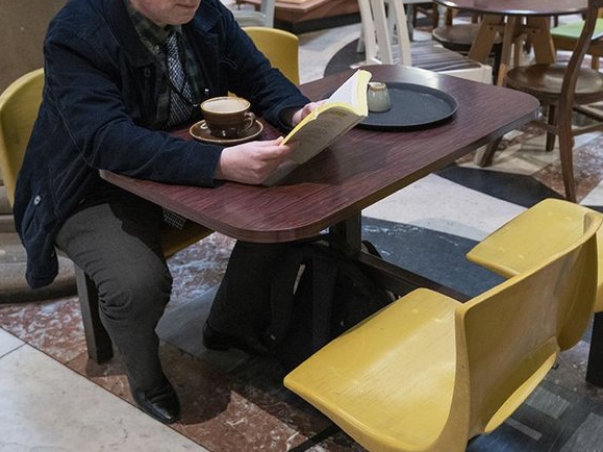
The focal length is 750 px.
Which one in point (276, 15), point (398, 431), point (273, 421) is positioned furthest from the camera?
point (276, 15)

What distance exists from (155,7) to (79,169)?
1.43 ft

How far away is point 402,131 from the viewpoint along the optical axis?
1.80m

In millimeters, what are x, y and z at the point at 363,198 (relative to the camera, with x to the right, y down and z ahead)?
(125, -55, 1493)

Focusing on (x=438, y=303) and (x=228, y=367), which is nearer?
(x=438, y=303)

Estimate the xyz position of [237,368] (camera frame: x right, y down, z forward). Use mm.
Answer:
(-188, 423, 2290)

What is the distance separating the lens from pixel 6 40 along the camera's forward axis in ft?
7.92

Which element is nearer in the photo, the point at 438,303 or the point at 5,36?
the point at 438,303

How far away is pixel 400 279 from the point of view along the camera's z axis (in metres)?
1.95

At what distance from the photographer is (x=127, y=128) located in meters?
1.65

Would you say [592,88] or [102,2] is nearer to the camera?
[102,2]

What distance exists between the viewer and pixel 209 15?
6.53ft

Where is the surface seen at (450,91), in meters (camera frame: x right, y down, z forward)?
(0.42, -0.38, 2.10)

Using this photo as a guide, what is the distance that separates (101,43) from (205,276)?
1.23 m

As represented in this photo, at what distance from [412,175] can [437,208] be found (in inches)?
67.7

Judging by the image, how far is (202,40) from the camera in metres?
1.95

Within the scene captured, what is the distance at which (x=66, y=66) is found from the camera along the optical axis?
1719mm

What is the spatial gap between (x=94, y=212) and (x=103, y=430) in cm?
60

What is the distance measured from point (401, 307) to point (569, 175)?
1.91m

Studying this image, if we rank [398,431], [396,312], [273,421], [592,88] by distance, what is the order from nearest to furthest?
[398,431] < [396,312] < [273,421] < [592,88]

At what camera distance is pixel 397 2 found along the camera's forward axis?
10.7 ft

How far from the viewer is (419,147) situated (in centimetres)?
172

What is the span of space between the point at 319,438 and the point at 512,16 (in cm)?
233
